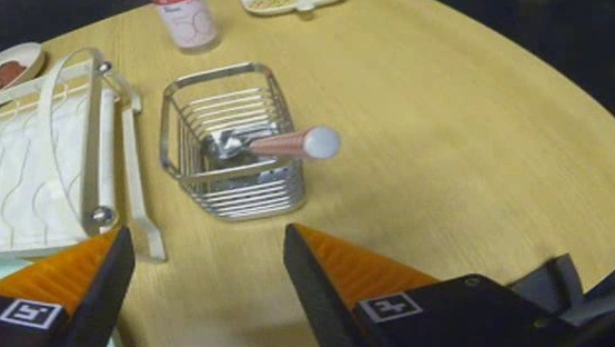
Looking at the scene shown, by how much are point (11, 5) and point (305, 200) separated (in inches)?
26.44

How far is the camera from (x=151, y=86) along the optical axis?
0.381 m

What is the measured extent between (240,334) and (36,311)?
0.171 m

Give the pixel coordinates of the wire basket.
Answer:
(233, 151)

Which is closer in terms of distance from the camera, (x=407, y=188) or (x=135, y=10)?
(x=407, y=188)

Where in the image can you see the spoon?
(278, 142)

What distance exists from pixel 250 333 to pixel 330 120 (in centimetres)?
21.0

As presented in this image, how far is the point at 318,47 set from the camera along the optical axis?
39.6 centimetres

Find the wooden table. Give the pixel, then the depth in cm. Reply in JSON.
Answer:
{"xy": [472, 162], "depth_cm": 28.4}

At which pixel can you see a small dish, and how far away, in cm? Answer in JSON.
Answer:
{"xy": [0, 73], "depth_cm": 41.5}

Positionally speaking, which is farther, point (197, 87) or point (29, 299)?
point (197, 87)

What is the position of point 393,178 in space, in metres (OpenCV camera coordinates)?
(0.068, 0.006, 0.282)

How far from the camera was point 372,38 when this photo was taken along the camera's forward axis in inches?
15.67

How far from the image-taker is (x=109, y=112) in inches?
12.50

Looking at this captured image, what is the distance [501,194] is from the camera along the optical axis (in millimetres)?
263

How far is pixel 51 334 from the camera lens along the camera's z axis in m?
0.063

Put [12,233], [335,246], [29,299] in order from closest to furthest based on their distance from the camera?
[29,299]
[335,246]
[12,233]

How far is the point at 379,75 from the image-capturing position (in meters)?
0.356

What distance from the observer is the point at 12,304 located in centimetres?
6.7

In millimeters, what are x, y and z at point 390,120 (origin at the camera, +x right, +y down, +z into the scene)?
(75, -50, 318)

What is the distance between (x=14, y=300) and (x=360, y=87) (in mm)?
336
